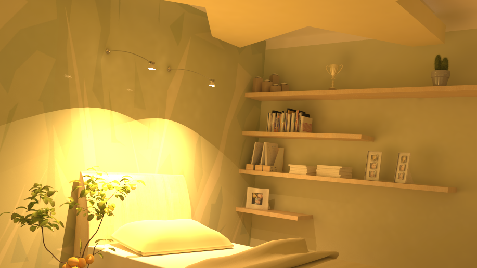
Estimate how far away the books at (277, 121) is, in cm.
472.6
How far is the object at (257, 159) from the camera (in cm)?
488.2
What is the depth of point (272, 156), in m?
4.743
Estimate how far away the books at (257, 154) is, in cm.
486.9
